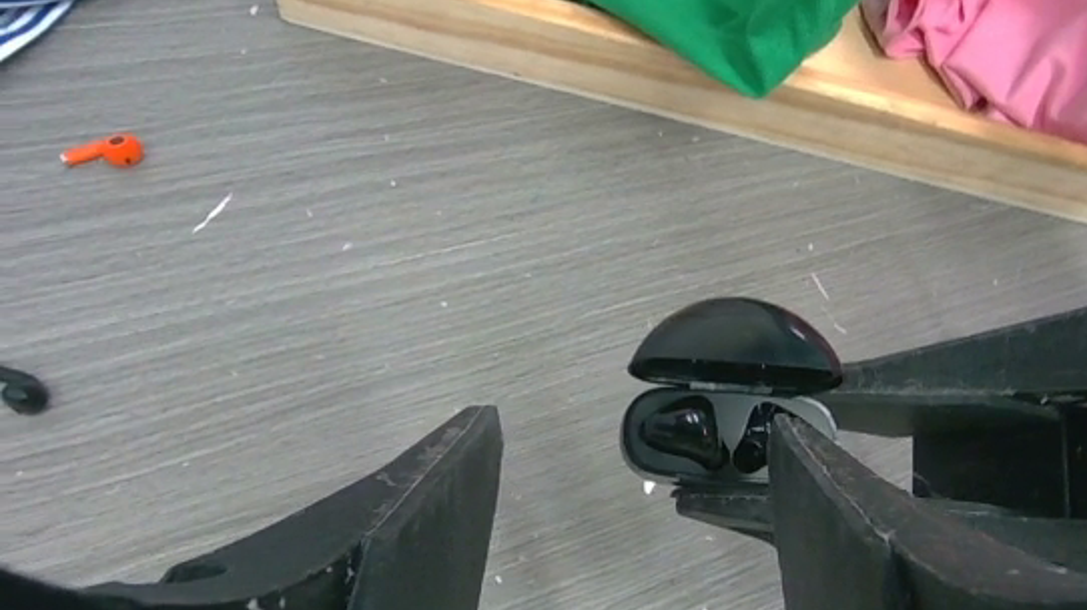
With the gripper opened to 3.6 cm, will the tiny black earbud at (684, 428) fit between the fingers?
Yep.
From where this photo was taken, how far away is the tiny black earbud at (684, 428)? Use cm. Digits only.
16.8
